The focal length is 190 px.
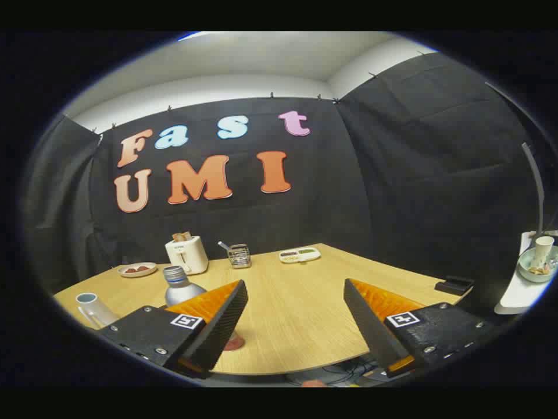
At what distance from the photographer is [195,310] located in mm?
87

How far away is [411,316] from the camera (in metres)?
0.06

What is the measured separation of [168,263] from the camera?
34.81 inches

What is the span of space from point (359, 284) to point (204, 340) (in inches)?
4.39

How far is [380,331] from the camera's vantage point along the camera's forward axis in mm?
59

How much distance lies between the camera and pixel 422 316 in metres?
0.06

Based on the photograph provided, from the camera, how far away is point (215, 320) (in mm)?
76

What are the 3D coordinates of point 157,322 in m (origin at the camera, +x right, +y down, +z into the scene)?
(-0.061, 0.062, 0.059)

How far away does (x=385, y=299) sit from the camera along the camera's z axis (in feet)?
0.30

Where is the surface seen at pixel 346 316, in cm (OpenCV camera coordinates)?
(12.8, 23.9, 28.8)

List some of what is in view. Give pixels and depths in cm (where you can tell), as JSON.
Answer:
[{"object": "cup", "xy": [93, 306]}, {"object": "wire holder", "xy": [240, 255]}, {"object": "dark box", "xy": [454, 285]}, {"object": "small reddish disc", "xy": [233, 342], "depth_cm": 21.8}, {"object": "small plate", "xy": [137, 269]}, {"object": "toaster", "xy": [188, 254], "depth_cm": 67.3}]

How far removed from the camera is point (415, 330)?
0.05 metres
